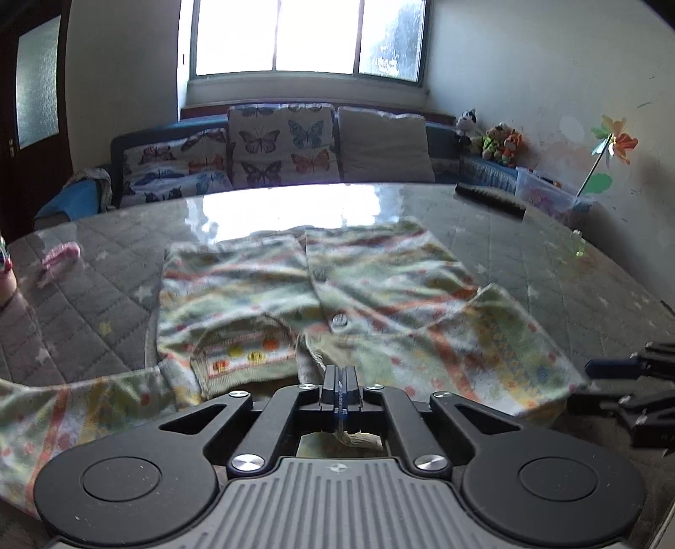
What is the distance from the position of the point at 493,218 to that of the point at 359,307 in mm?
393

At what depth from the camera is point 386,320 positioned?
27.6cm

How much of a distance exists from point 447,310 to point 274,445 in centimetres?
25.1

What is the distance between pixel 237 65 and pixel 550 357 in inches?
109.46

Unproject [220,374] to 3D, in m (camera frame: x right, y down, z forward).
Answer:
(-0.086, 0.055, 0.207)

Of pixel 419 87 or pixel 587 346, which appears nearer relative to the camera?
pixel 587 346

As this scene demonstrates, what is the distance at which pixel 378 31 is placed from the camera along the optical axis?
205.8 centimetres

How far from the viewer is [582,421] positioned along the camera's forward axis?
0.609ft

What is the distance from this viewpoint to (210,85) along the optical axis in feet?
6.04

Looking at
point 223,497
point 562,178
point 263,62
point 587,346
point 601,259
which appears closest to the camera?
point 223,497

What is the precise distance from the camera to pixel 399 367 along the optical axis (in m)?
0.22

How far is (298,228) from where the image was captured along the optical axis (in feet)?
1.35

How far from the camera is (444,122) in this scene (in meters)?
2.18

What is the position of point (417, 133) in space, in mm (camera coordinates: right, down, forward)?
(496, -1046, 1774)

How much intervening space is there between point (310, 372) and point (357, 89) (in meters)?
2.74

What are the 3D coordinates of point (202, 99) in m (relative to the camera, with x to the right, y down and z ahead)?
(-1.053, -1.500, 1.871)

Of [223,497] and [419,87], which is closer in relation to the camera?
[223,497]

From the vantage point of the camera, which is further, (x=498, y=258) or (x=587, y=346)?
(x=498, y=258)

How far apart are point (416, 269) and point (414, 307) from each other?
0.07 m

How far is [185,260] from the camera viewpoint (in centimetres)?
31.7

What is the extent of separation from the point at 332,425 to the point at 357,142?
1.87 meters

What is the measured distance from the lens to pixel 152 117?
1.39 m

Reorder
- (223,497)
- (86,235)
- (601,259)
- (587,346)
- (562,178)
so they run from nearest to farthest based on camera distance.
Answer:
(223,497) → (587,346) → (86,235) → (601,259) → (562,178)
